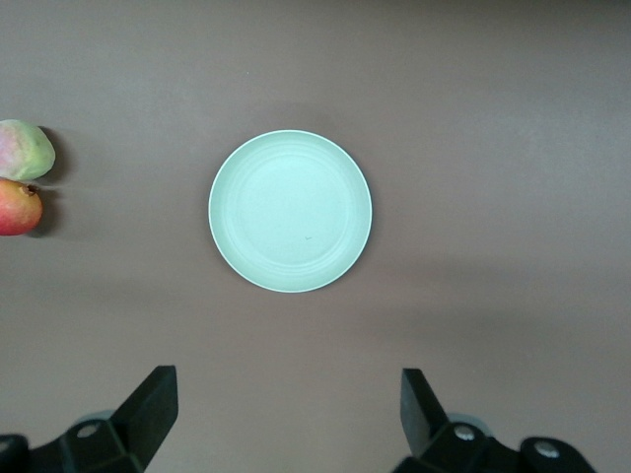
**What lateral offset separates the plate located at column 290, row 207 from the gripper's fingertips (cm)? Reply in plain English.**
The side offset from the fingertips to the plate located at column 290, row 207 works out to 2.5cm to the left.

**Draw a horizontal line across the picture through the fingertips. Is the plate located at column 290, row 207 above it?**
Yes.

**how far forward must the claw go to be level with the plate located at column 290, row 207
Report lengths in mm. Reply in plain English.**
Along where the gripper points, the separation between its tips and the plate located at column 290, row 207 is 391mm.

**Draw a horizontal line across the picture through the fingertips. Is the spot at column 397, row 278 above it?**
Yes.

